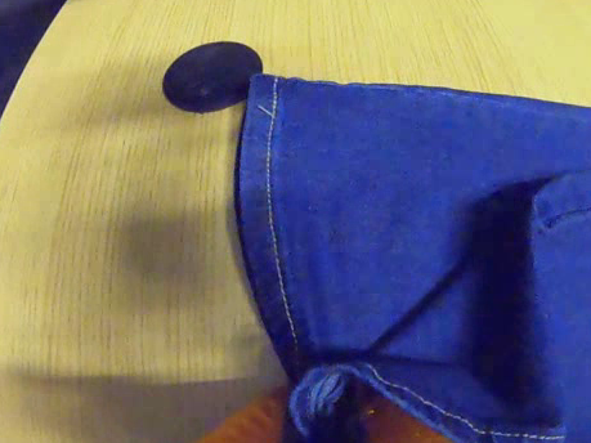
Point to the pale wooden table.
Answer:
(110,187)

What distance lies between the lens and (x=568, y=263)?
0.160 metres

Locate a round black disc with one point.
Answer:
(206, 76)

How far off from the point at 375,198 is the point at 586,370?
134 millimetres

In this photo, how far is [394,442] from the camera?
9.9 cm

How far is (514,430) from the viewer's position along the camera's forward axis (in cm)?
12.9

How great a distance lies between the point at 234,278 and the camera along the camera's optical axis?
0.581ft

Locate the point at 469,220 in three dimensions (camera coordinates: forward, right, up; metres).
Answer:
(0.176, 0.079, 0.000)

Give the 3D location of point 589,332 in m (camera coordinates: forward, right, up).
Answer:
(0.146, 0.131, -0.059)

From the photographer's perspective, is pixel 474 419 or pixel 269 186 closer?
pixel 474 419

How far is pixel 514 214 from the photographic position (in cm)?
17.2

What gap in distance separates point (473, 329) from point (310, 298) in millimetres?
71

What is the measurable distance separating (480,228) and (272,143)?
108mm

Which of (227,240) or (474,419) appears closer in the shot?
(474,419)

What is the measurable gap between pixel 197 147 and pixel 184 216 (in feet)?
0.138

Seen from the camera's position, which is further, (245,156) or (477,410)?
(245,156)

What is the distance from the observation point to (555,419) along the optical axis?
0.129m

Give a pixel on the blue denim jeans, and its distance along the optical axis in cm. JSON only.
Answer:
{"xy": [534, 251], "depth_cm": 16.2}

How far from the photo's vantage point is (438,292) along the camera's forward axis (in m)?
0.165

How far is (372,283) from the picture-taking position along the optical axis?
16.9cm
